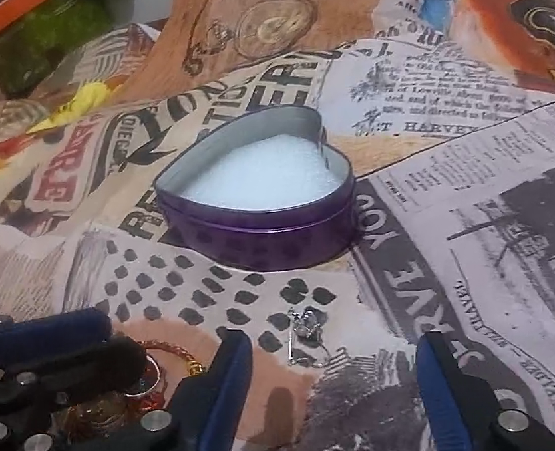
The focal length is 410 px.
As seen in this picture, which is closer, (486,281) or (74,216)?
(486,281)

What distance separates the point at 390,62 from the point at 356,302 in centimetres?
21.3

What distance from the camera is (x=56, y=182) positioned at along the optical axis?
0.31m

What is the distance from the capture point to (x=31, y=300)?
195 mm

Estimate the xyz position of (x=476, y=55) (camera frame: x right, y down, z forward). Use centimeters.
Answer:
(24.1, -21.6, 43.9)

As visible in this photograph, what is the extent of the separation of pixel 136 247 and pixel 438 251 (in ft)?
0.51

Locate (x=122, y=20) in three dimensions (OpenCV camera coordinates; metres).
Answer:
(-0.732, -0.927, 1.622)

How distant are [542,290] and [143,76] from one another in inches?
24.79

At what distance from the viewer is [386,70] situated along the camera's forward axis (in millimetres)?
293

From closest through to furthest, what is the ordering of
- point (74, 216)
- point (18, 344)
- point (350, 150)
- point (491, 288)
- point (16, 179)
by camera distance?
1. point (18, 344)
2. point (491, 288)
3. point (350, 150)
4. point (74, 216)
5. point (16, 179)

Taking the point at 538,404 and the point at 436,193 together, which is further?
the point at 436,193

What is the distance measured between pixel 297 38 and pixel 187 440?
0.53m

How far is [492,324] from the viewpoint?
145 mm

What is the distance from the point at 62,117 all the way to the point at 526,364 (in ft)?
2.19

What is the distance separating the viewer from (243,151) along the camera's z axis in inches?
9.01

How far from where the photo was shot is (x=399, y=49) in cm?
38.8

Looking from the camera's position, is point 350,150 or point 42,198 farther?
point 42,198

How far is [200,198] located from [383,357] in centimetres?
11.4

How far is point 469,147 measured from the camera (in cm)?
22.3

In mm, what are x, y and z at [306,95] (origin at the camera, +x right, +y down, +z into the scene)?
(20, -97, 295)

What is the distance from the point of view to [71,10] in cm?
135.8

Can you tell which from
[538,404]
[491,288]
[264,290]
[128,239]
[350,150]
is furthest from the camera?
[350,150]

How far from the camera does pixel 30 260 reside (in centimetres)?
24.5
